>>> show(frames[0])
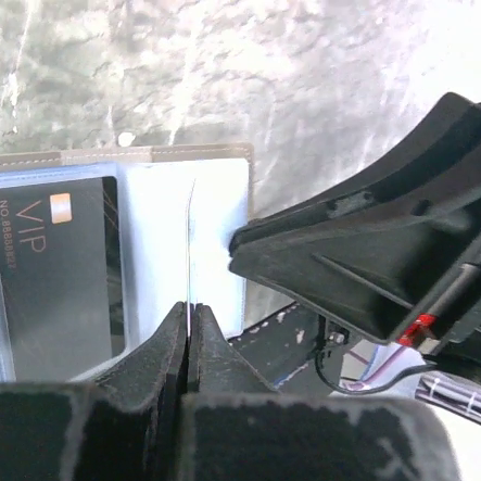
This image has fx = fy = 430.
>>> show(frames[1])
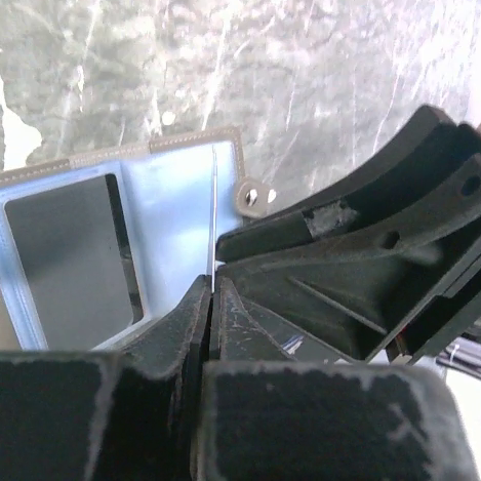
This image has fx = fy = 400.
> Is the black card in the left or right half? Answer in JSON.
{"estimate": "left"}
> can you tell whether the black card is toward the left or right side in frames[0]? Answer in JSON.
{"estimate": "left"}
